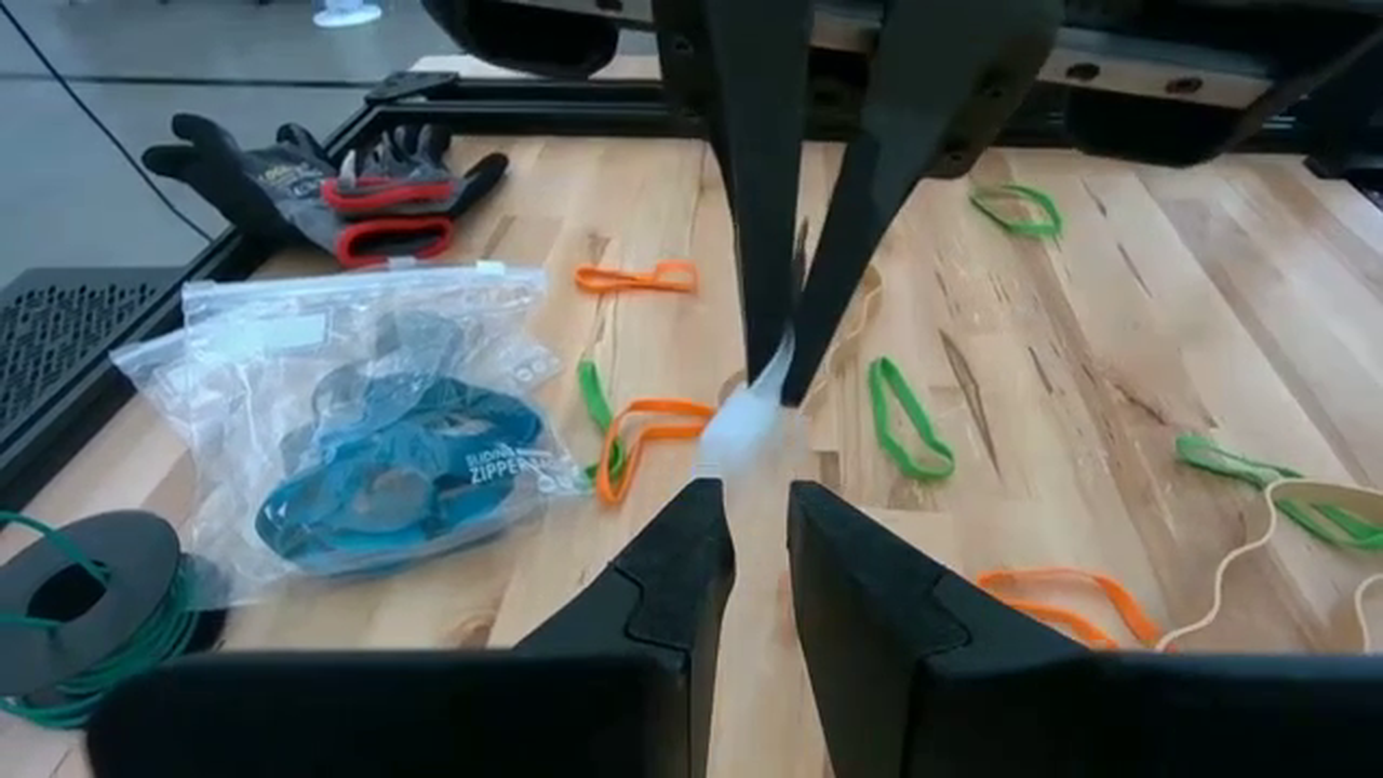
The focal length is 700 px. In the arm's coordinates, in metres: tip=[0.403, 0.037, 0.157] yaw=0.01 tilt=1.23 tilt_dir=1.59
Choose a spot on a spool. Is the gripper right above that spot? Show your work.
Spool: pixel (98, 614)
Spot straight below the gripper: below the image
Gap right in the image: about -0.215 m
Gap up in the image: about 0.061 m
Image right, in the arm's axes = (cos(yaw), sin(yaw)) = (cos(0.01), sin(0.01)) = (1.000, 0.010)
Image up, in the arm's axes = (-sin(yaw), cos(yaw)) = (-0.010, 1.000)
Move = gap right * image right + gap up * image up = -0.215 * (1.000, 0.010) + 0.061 * (-0.010, 1.000) = (-0.216, 0.059) m
Target = tip + move = (0.403, 0.037) + (-0.216, 0.059) = (0.187, 0.096) m
Length of the move = sqrt((-0.216)^2 + 0.059^2) = 0.224 m
Lined up (within 0.02 m)? 0.224 >= 0.02, so no
